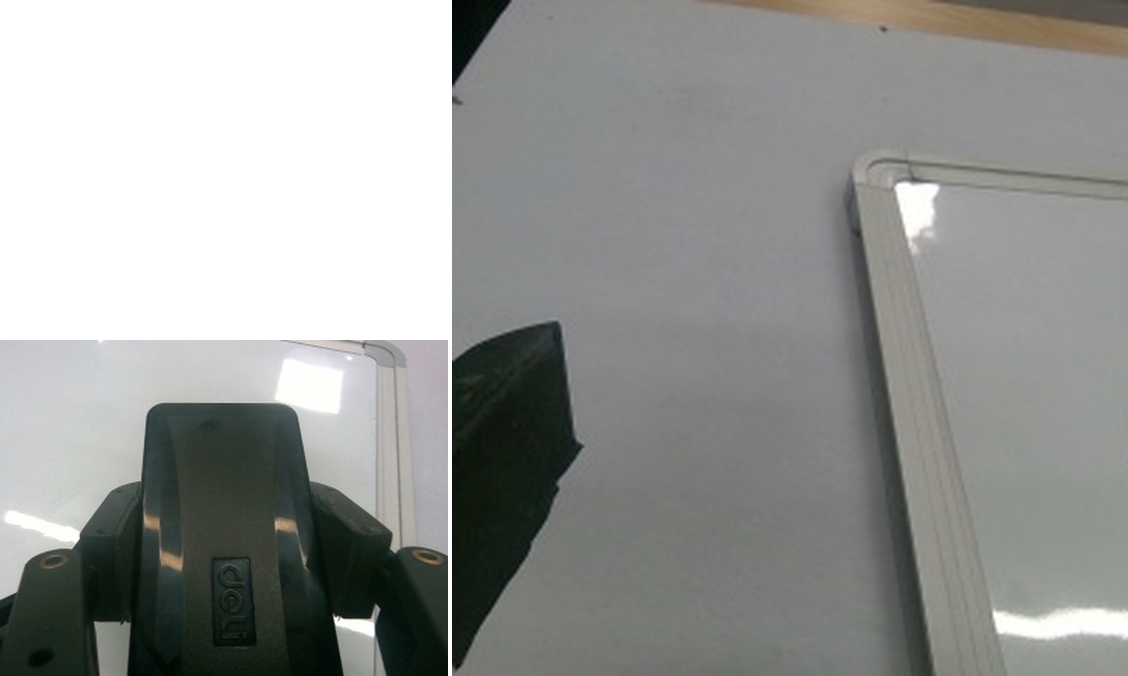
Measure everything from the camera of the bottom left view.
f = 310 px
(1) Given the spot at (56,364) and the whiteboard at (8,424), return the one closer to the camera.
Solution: whiteboard at (8,424)
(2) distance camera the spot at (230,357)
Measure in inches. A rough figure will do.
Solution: 8
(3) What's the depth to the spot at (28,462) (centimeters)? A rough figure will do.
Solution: 15
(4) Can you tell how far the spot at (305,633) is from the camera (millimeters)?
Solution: 73
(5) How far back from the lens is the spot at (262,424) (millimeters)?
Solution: 101
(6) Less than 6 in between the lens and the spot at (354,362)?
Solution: No
